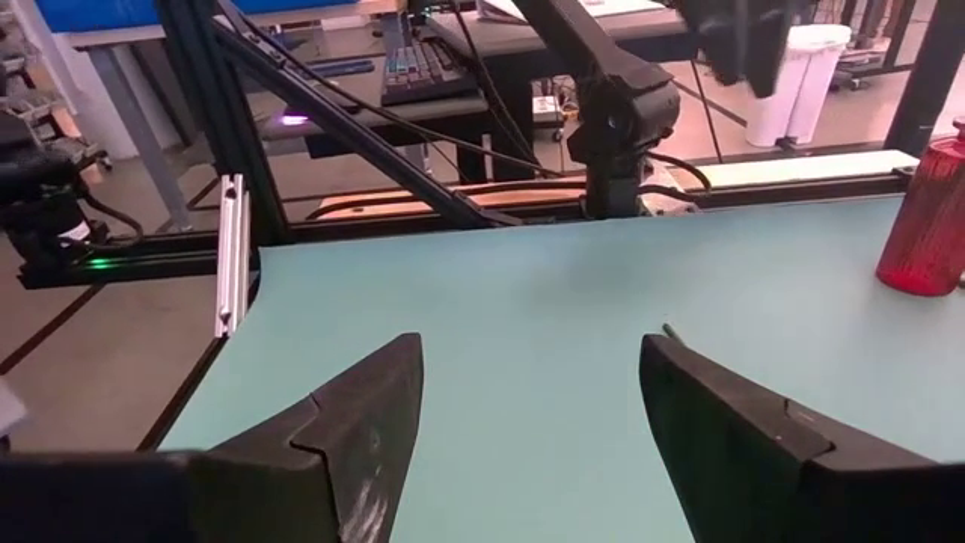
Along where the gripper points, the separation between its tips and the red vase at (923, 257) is 26 centimeters.
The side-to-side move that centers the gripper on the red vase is 33 centimeters to the right.
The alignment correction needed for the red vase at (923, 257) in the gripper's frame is 33 centimeters to the right and 6 centimeters down.
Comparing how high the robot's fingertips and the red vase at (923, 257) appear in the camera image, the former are lower.
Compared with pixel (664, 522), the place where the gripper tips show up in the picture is higher.
